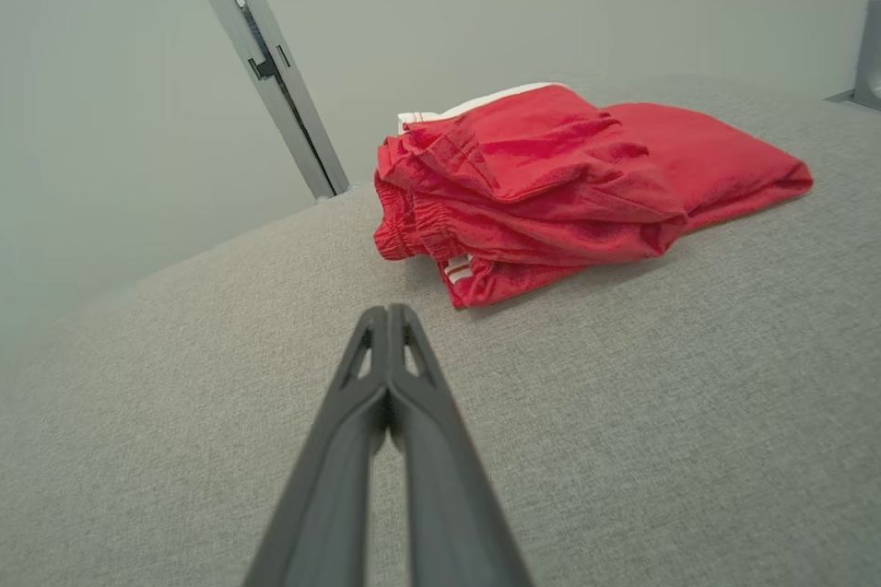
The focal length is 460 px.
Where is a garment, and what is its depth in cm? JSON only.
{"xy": [542, 185], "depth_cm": 23.3}
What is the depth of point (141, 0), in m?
0.693
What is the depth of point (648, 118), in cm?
33.7
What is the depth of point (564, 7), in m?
0.734
